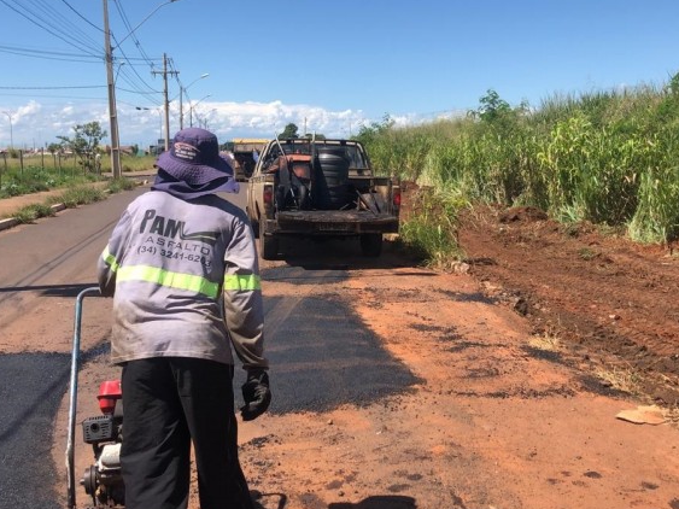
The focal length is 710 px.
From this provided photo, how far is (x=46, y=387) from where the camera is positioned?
5.41 meters

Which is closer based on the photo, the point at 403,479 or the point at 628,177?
the point at 403,479

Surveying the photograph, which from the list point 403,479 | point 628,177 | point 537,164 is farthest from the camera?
point 537,164

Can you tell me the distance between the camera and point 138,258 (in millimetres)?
2738

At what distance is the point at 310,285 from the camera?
911cm

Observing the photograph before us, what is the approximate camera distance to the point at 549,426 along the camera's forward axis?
15.0 ft

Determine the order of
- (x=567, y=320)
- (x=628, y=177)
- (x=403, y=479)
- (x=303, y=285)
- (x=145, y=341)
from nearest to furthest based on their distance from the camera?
(x=145, y=341) → (x=403, y=479) → (x=567, y=320) → (x=303, y=285) → (x=628, y=177)

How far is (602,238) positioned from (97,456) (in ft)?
33.7

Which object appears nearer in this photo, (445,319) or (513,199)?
(445,319)

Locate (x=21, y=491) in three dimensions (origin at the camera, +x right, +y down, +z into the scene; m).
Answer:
(-1.69, 1.26, 3.82)

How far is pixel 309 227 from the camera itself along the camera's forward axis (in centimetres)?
1005

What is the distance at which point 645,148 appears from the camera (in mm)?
11629

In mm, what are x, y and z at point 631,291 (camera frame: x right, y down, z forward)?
(3482, 439, 8396)

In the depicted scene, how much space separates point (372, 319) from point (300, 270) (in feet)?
9.67

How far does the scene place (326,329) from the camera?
6.87 meters

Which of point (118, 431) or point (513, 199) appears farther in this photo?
point (513, 199)

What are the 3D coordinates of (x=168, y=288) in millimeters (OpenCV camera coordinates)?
(-643, 129, 2684)

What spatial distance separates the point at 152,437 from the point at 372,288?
20.8 feet

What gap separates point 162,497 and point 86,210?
19480 millimetres

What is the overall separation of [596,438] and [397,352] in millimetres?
2110

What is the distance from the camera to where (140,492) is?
2.66 m

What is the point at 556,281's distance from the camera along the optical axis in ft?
30.1

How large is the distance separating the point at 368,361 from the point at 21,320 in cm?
386
